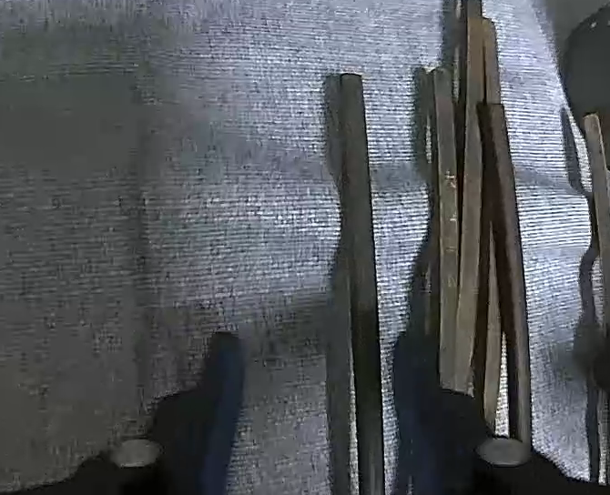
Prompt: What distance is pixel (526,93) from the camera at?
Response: around 7.2in

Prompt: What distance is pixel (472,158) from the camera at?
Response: around 6.2in

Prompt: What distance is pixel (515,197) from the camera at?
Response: around 6.1in

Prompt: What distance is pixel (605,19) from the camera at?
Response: around 6.4in

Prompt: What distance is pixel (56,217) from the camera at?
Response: around 5.0in

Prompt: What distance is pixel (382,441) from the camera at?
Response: around 5.4in

